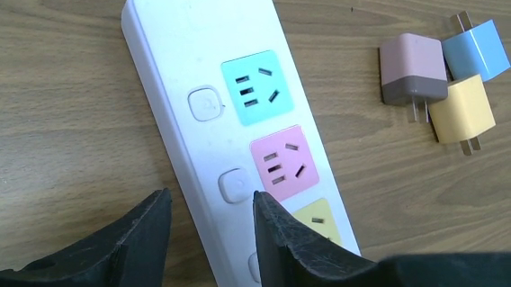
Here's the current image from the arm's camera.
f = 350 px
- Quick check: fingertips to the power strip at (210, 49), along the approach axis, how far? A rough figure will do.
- 7 centimetres
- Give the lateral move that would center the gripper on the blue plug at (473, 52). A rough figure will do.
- 20 centimetres right
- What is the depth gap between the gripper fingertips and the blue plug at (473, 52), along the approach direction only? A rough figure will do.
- 15 centimetres
